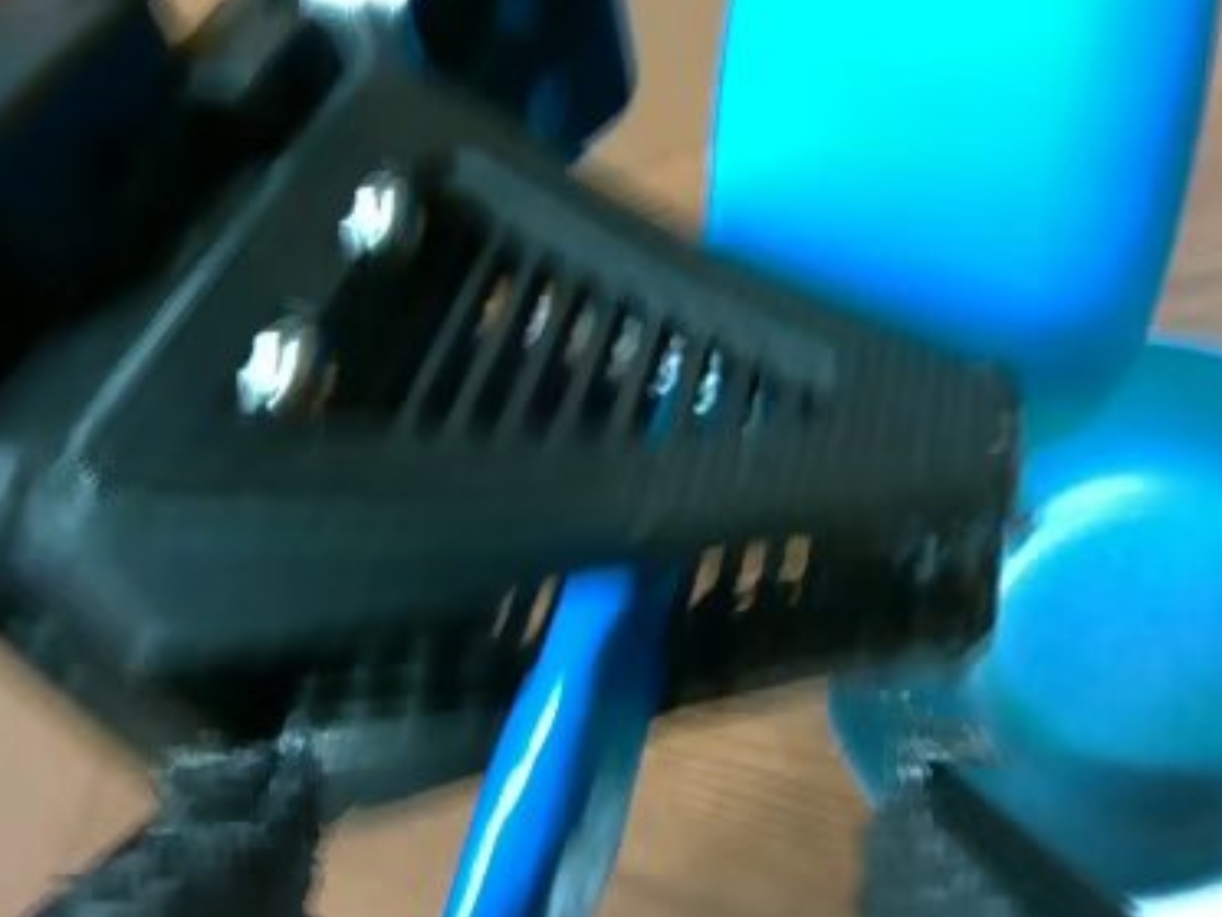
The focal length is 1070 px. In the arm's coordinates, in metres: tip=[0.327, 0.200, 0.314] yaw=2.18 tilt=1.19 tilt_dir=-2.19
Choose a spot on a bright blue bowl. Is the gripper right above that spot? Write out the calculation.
Bright blue bowl: pixel (1184, 691)
Where the gripper would land: (606, 801)
Error right in the picture ≈ -0.004 m
Error up in the picture ≈ 0.099 m
Picture right, in the arm's axes = (cos(yaw), sin(yaw)) = (cos(2.18), sin(2.18)) = (-0.572, 0.820)
Picture up, in the arm's axes = (-sin(yaw), cos(yaw)) = (-0.820, -0.572)
Move = error right · picture right + error up · picture up = -0.004 · (-0.572, 0.820) + 0.099 · (-0.820, -0.572) = (-0.079, -0.060) m
Target = tip + move = (0.327, 0.200) + (-0.079, -0.060) = (0.248, 0.140) m
Distance to move = √((-0.079)² + (-0.060)²) = 0.099 m
Lined up (within 0.02 m)? 0.099 ≥ 0.02, so no
